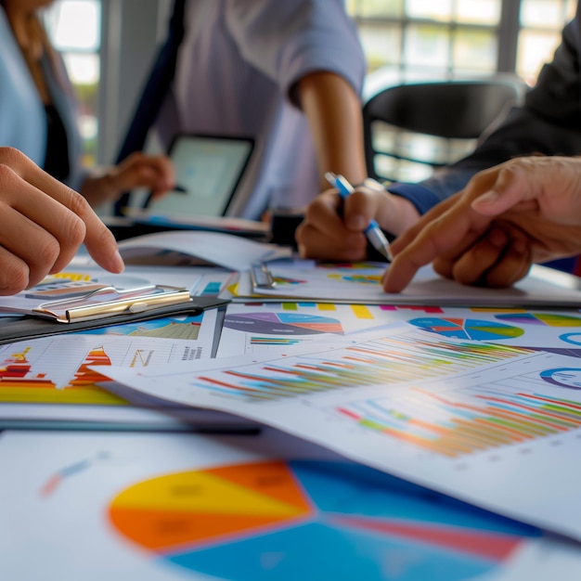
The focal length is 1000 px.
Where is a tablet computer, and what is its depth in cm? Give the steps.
Position in the image: (203, 174)
Opposite edges: (164, 214), (251, 137)
Size in the image = sqrt((251 - 164)**2 + (214 - 137)**2) = 116 px
Physical size ~ 18.5 cm
Distance from the camera = focal length * physical size / size in the image = 1000 * 18.5 / 116 = 159.5 cm
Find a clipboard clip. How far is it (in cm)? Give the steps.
Position in the image: (112, 307)
Opposite edges: (34, 313), (188, 292)
Size in the image = sqrt((188 - 34)**2 + (313 - 292)**2) = 155 px
Physical size ~ 11.9 cm
Distance from the camera = focal length * physical size / size in the image = 1000 * 11.9 / 155 = 76.8 cm
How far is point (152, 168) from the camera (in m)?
1.641
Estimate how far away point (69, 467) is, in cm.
53.5
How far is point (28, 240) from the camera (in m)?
0.741
